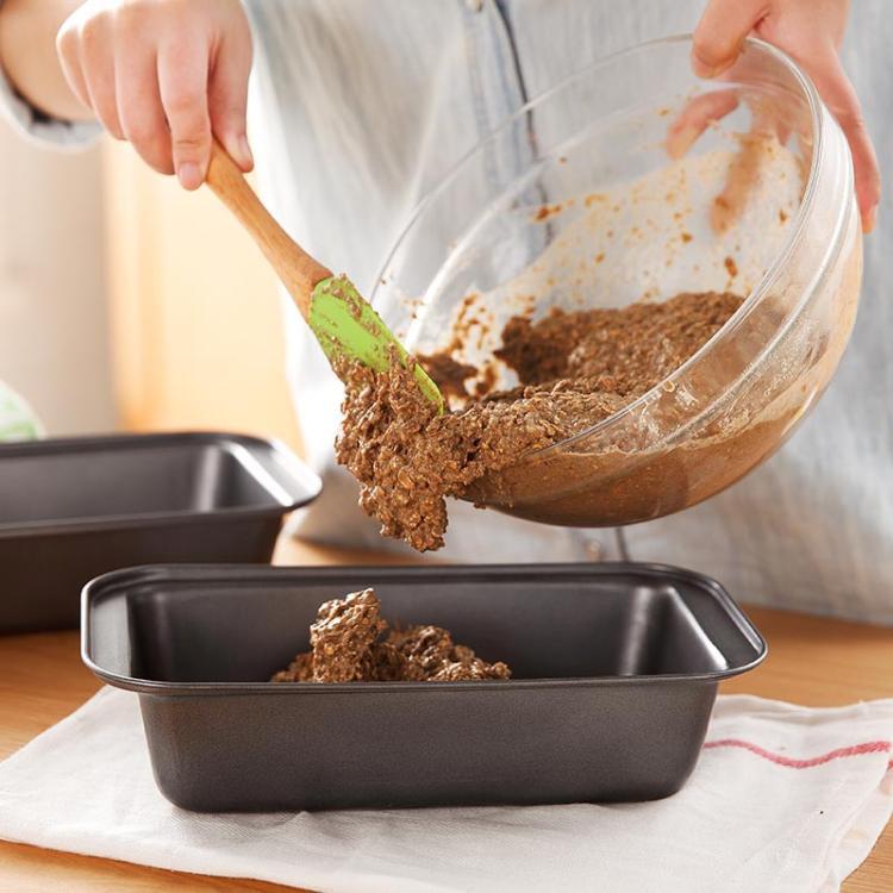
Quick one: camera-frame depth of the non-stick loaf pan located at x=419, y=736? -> Approx. 0.814 meters
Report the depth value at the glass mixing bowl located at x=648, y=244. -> Approx. 0.966 meters
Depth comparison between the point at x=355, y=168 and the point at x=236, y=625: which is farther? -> The point at x=355, y=168
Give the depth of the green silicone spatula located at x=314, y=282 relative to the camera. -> Approx. 0.865 meters
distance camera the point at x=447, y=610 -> Approx. 0.926 meters
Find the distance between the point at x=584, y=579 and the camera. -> Approx. 0.927 meters
